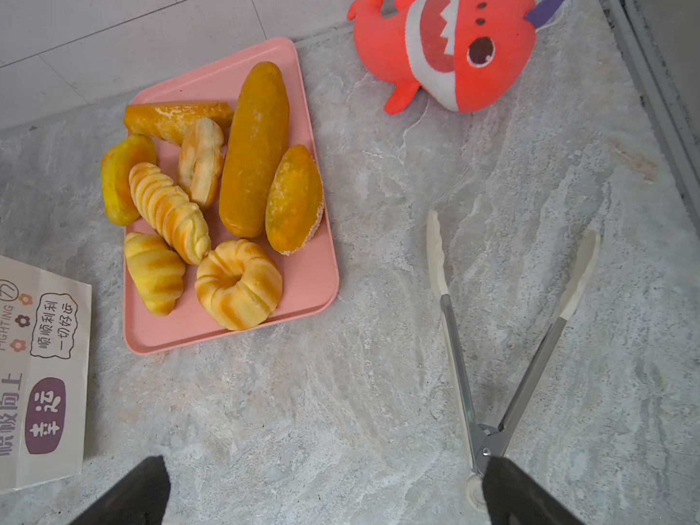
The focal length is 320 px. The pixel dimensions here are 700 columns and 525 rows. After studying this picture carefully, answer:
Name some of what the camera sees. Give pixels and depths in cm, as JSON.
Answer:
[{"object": "fake bread", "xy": [228, 190], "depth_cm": 35.4}, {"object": "red plush shark", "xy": [453, 45], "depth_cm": 34.1}, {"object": "pink tray", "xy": [307, 289], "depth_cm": 35.7}]

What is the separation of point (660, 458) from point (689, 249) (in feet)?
0.568

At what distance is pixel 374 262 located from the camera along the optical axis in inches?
14.16

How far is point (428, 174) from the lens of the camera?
38.5 centimetres

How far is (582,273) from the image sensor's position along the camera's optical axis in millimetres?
292

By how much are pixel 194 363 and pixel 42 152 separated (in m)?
0.455

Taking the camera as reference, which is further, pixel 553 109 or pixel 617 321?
pixel 553 109

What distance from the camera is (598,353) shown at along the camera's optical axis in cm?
30.3

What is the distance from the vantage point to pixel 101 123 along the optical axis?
50.4cm

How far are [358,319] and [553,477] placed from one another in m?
0.209

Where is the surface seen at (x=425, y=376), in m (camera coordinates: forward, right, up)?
(0.314, 0.072, -0.105)

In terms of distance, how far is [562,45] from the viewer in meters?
0.414

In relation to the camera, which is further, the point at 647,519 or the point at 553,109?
the point at 553,109

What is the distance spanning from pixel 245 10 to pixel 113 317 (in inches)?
16.87

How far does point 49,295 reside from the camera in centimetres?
34.6

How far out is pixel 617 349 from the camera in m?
0.302

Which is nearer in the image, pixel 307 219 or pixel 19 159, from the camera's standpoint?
pixel 307 219

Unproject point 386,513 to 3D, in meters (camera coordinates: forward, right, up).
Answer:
(0.279, 0.032, -0.213)
